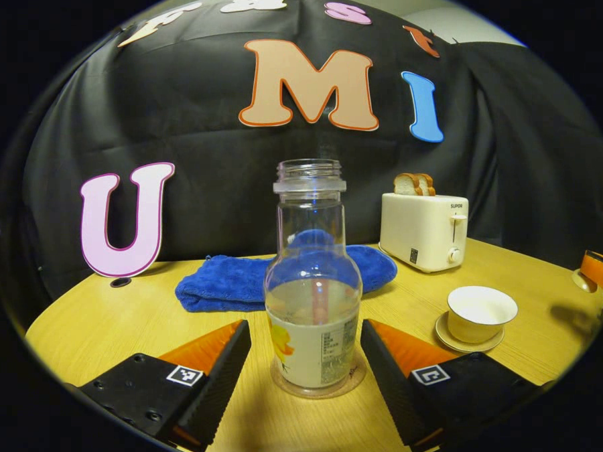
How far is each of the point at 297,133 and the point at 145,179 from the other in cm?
36.2

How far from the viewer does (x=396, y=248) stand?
0.427 m

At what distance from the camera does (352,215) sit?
1.765 ft

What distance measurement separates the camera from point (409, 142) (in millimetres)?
504

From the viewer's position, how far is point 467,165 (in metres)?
0.539

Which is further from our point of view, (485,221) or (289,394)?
(485,221)

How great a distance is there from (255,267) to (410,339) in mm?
290

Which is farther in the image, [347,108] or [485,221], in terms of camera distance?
[485,221]

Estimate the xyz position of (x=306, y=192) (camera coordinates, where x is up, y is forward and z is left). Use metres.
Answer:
(0.017, 0.097, -0.002)

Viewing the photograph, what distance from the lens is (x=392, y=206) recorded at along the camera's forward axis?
1.430 feet

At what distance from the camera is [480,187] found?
547 millimetres

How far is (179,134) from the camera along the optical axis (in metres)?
0.374

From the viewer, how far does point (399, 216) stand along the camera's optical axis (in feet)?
1.340

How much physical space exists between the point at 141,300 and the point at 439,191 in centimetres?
80.9

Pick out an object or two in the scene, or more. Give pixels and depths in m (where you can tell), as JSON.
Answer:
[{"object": "folded blue towel", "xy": [226, 281], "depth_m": 0.283}, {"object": "teacup", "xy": [479, 313], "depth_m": 0.137}, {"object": "water bottle", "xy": [311, 281]}, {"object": "round coaster", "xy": [317, 394], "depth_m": 0.111}, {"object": "cream toaster", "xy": [425, 230], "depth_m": 0.329}, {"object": "wooden table", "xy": [99, 322]}]

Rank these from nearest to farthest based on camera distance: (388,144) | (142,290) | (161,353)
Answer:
(161,353) < (142,290) < (388,144)

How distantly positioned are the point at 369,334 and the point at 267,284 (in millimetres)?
76

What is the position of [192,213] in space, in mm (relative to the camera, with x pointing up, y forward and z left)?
(33, 433, 242)
